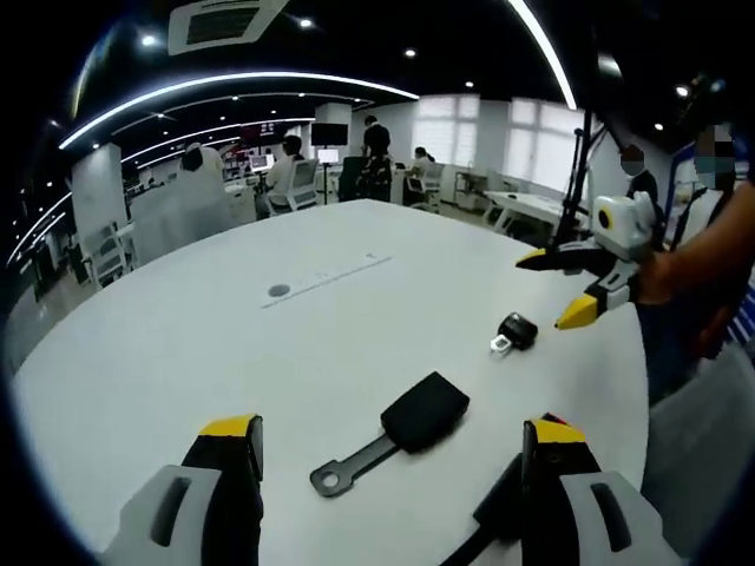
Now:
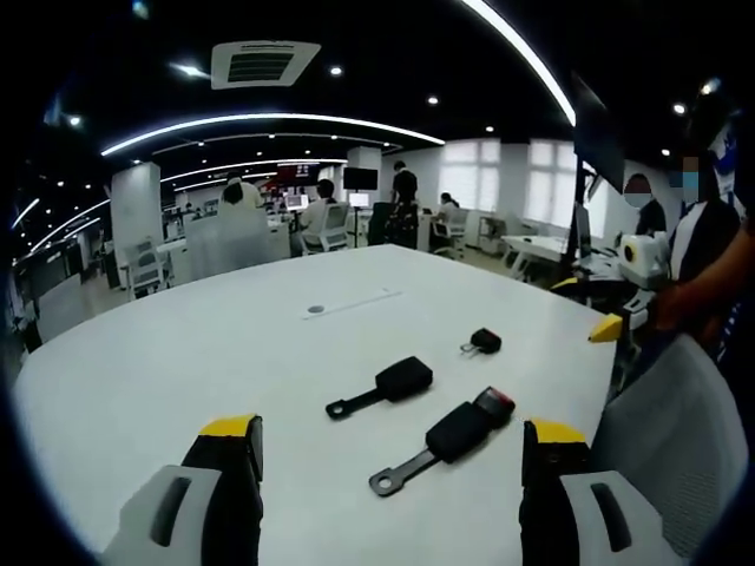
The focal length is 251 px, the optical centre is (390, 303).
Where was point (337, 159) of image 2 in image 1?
[305, 118]
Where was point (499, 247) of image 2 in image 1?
[476, 202]
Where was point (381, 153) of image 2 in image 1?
[351, 109]
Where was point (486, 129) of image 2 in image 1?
[466, 84]
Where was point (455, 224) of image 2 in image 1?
[430, 179]
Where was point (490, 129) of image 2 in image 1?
[469, 84]
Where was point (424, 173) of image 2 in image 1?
[397, 128]
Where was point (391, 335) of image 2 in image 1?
[384, 326]
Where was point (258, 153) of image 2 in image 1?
[222, 118]
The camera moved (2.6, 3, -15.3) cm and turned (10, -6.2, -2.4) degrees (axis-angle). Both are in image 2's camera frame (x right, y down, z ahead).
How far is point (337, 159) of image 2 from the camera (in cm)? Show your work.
Same point in image 1: (305, 118)
Lens distortion: too large to triangulate
Depth by eye ≈ 548.4 cm
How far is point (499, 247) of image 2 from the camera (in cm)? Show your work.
Same point in image 1: (476, 202)
Lens distortion: too large to triangulate
Depth by eye ≈ 382.4 cm
